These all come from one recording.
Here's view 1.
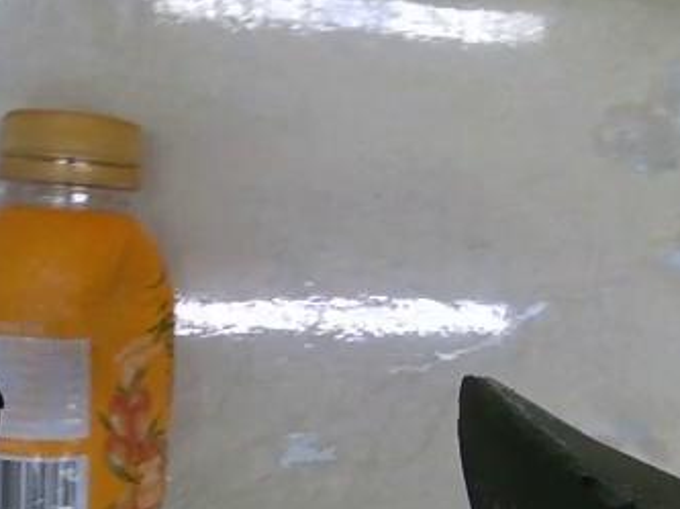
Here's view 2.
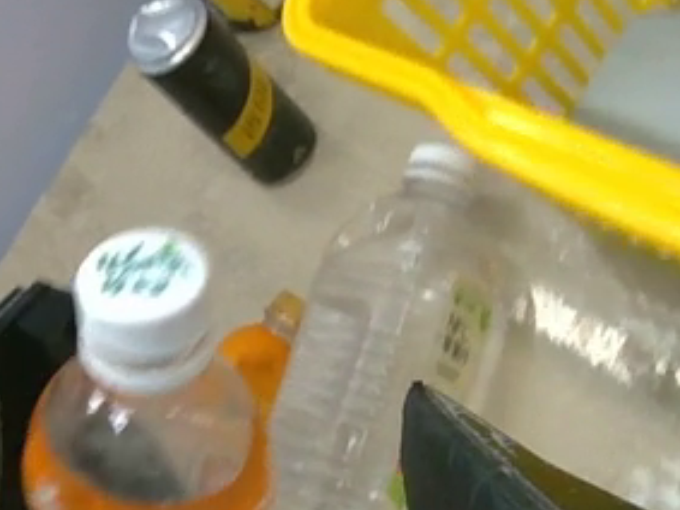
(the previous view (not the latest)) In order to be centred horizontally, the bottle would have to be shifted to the right.
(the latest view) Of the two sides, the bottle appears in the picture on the left.
